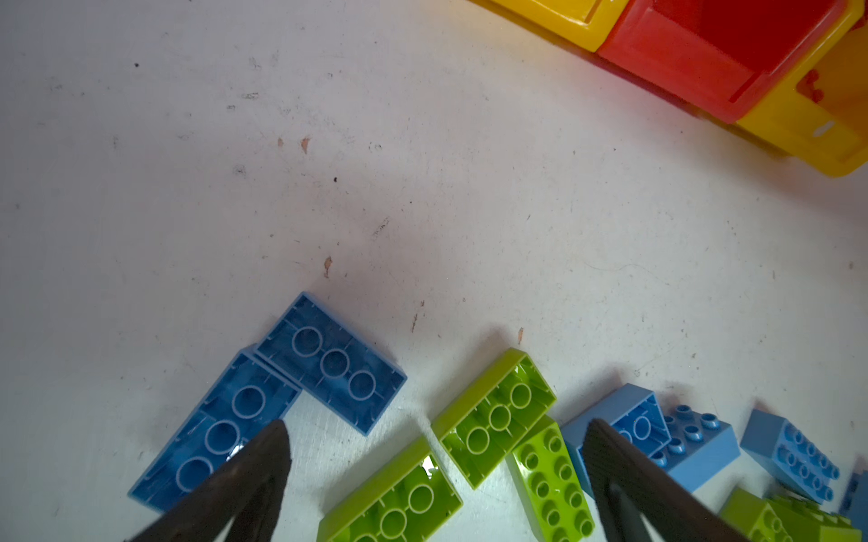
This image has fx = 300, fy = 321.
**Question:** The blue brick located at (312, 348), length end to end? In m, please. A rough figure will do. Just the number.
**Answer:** 0.06

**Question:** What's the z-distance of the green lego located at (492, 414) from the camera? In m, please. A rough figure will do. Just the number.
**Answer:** 0.17

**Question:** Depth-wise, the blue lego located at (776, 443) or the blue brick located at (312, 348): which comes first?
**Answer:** blue brick

